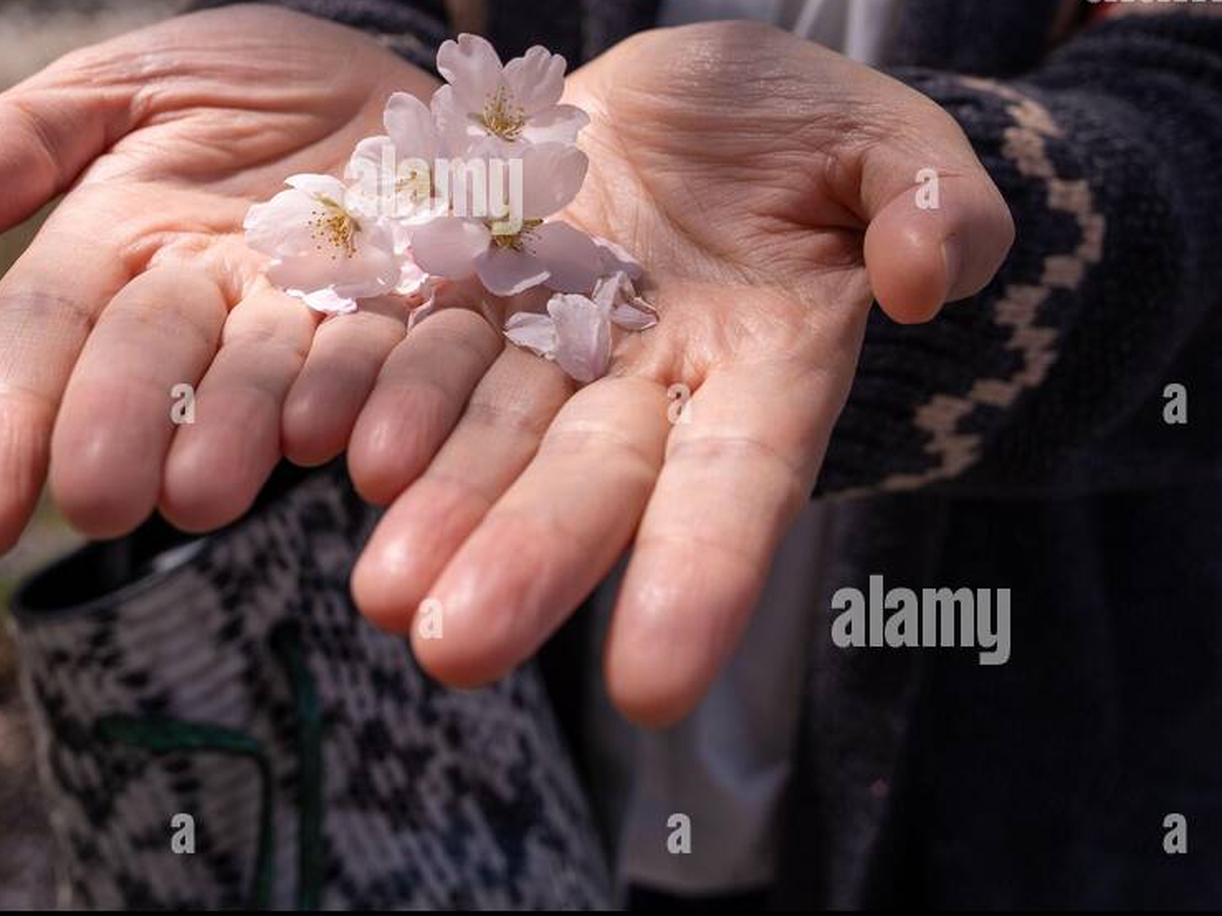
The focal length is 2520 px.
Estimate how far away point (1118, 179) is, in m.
0.862
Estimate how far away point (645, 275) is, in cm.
88.5
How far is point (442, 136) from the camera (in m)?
0.916
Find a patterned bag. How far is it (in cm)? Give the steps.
Position in the image: (283, 731)
Opposite edges: (12, 615), (606, 873)
Size in the image = sqrt((606 - 12)^2 + (873 - 615)^2) = 648 px
Real size: about 23.0 cm
Depth = focal length * real size / size in the image = 2520 * 23.0 / 648 = 89.4 cm
